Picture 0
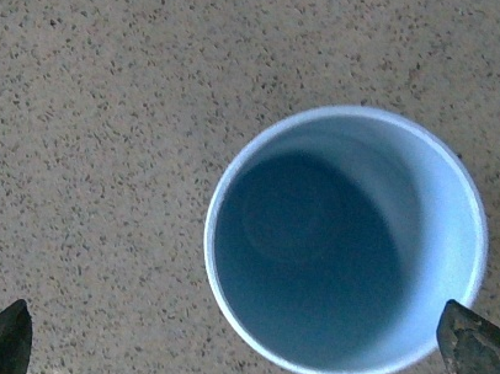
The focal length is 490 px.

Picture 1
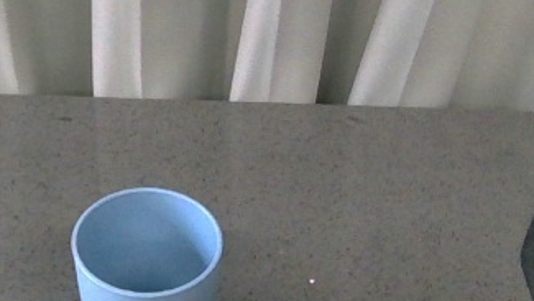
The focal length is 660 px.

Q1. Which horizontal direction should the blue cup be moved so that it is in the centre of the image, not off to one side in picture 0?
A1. left

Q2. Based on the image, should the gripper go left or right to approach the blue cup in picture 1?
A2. left

